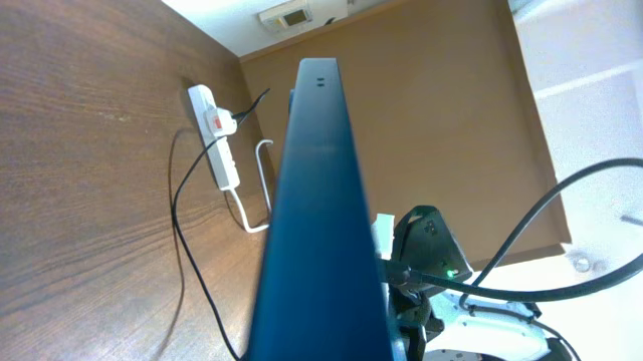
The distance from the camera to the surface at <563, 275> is 276.2 cm.
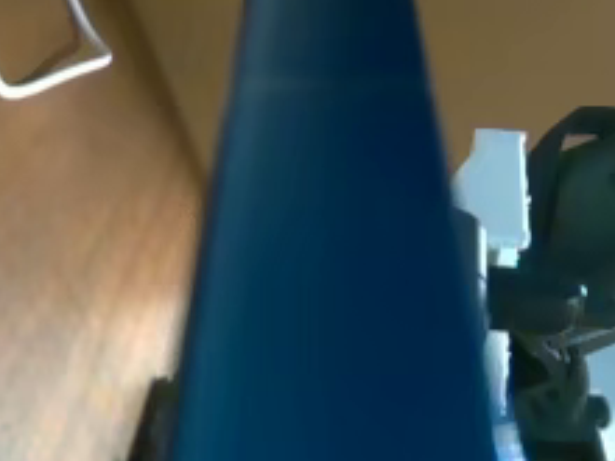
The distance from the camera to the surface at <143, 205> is 80.1 cm.
